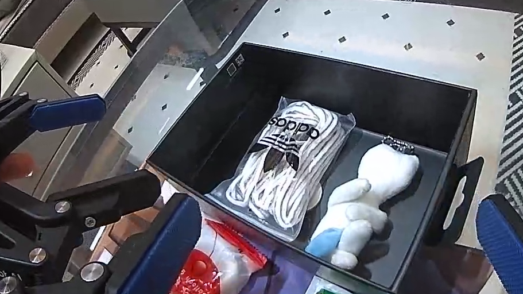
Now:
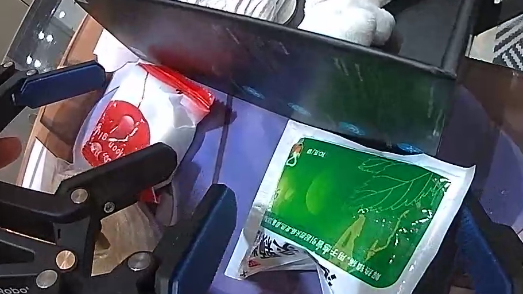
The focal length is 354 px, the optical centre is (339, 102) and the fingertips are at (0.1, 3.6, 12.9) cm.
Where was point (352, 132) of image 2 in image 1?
[353, 291]
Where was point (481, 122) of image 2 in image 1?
[440, 285]
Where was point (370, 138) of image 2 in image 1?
out of view
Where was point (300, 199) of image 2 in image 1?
out of view
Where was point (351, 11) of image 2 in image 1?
[355, 220]
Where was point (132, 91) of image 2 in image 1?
[205, 246]
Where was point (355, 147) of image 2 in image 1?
out of view
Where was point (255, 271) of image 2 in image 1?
out of view
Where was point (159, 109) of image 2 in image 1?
[226, 262]
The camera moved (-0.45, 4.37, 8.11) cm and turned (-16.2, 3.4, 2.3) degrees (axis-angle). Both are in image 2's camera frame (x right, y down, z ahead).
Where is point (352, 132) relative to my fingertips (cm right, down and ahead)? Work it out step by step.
Match in image 1: (353, 291)
Lens distortion: too large to triangulate
Depth by eye ≈ 12.7 cm
Right of the camera = (x - centre x) · depth / focal length = (352 - 339) · 12.7 / 354 = 0.5 cm
Down from the camera = (y - centre y) · depth / focal length = (132 - 102) · 12.7 / 354 = 1.1 cm
Offset = (right, down, depth) - fingertips = (0.5, 1.1, 12.7) - (0.1, 3.6, 12.9) = (0.4, -2.5, -0.2) cm
Between the fingers? no
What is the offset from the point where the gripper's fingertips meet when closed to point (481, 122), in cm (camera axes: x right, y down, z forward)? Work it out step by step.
Match in image 1: (440, 285)
Lens distortion: too large to triangulate
Depth by eye ≈ 13.5 cm
Right of the camera ≈ 5.7 cm
Down from the camera ≈ 0.8 cm
Offset = (right, down, depth) - fingertips = (5.7, 0.8, 13.5) - (0.1, 3.6, 12.9) = (5.6, -2.8, 0.6) cm
Between the fingers? no
